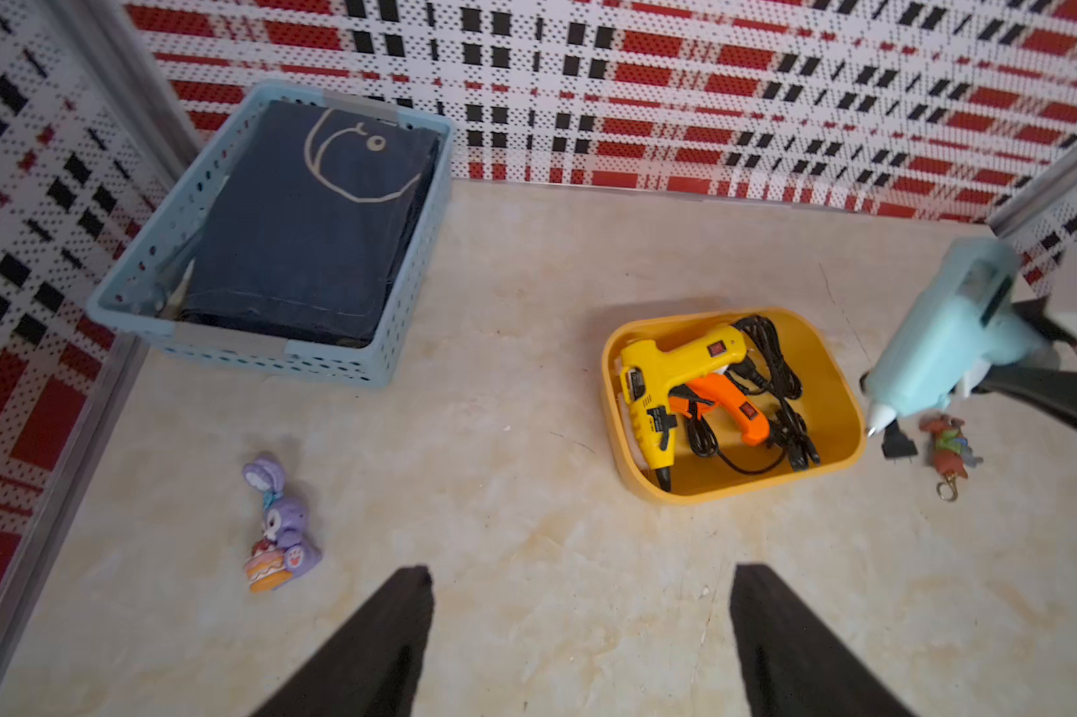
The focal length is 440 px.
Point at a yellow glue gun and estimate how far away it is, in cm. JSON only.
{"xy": [654, 372], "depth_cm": 38.8}
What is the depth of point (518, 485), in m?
0.395
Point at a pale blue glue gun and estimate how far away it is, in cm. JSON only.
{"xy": [960, 334], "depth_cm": 21.1}
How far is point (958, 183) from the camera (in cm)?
69.7
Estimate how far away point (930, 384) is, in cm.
20.9
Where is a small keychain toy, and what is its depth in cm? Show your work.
Pixel: (282, 554)
Edges: (249, 462), (288, 580)
Size in pixels = sqrt((288 - 249)^2 + (580 - 462)^2) = 124 px
Actual size: about 9.1 cm
Distance = focal length * actual size / size in pixels = 440 * 9.1 / 124 = 32.3 cm
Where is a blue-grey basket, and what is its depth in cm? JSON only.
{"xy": [143, 279], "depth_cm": 35.5}
